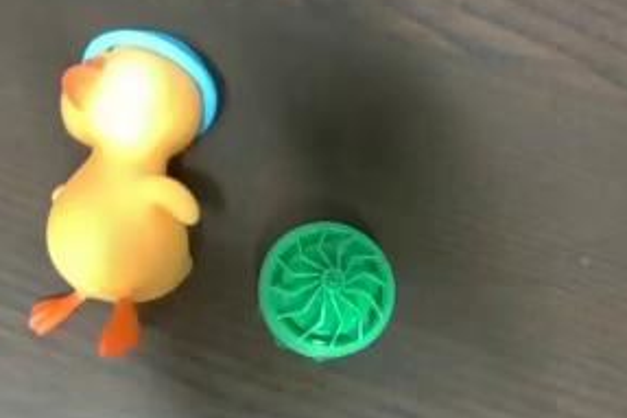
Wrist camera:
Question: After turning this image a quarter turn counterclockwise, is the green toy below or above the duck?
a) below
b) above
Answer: b

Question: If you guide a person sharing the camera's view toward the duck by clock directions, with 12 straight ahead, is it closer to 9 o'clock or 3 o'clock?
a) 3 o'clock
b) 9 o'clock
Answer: b

